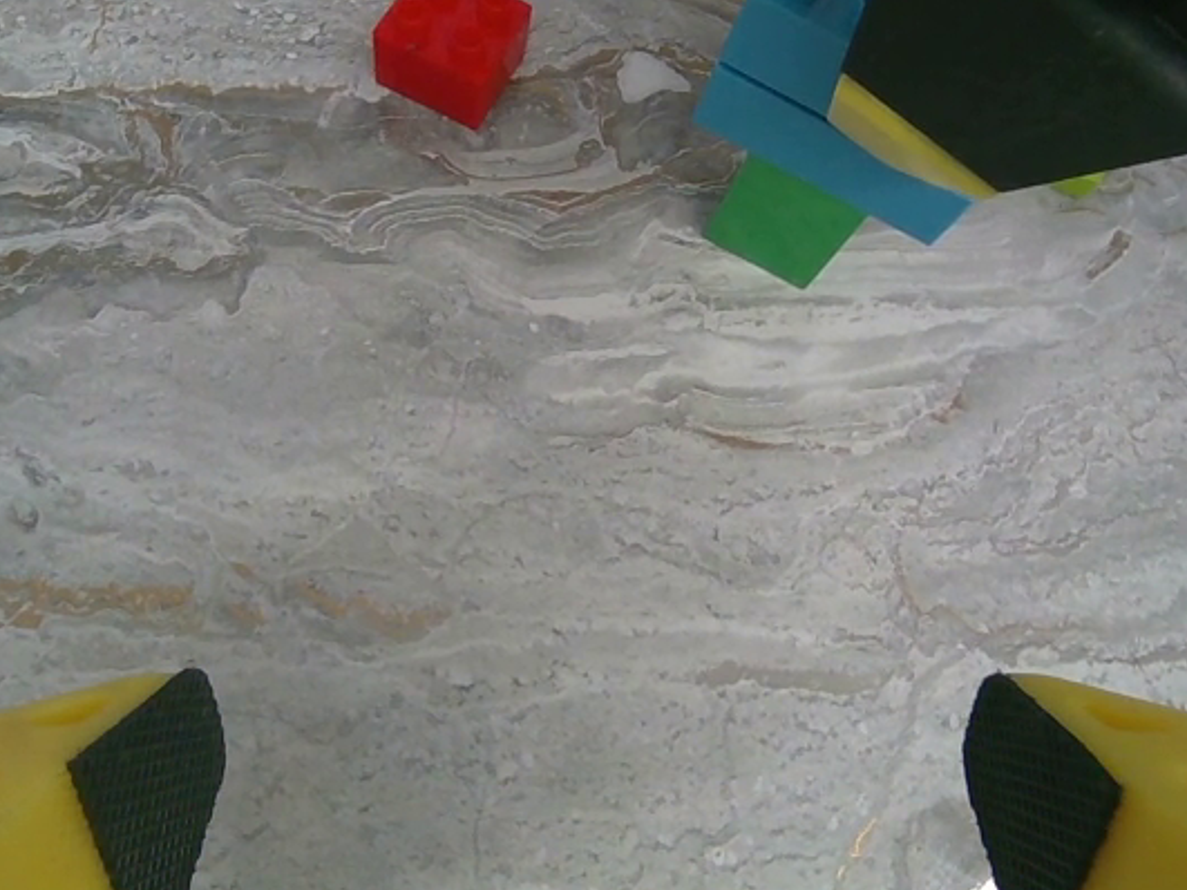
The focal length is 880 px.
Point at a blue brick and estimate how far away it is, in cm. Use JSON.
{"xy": [787, 43], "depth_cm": 17.4}
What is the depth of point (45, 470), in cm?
19.0
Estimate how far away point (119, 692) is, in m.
0.083
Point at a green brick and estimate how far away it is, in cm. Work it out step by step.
Pixel: (779, 222)
Edges: (728, 196), (835, 252)
Apparent span = sqrt((835 - 728)^2 + (252 - 196)^2) = 121 px
Real span: about 3.0 cm
Depth = focal length * real span / apparent span = 880 * 3.0 / 121 = 21.8 cm
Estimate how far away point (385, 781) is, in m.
0.180
